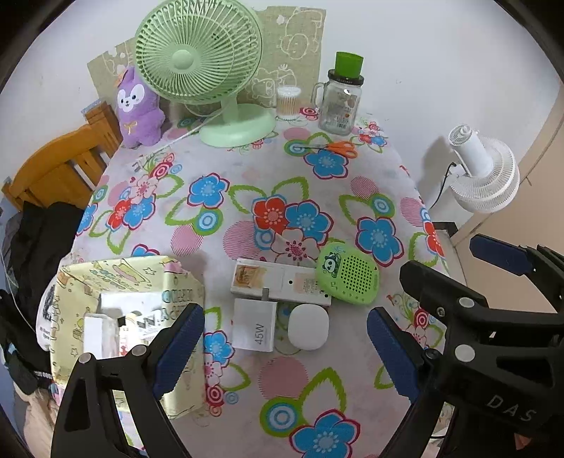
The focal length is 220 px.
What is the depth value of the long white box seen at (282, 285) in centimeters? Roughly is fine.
The depth is 25 cm.
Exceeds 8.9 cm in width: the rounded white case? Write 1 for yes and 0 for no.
0
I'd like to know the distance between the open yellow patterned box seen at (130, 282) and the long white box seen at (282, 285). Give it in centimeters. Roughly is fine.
Roughly 19 cm in a straight line.
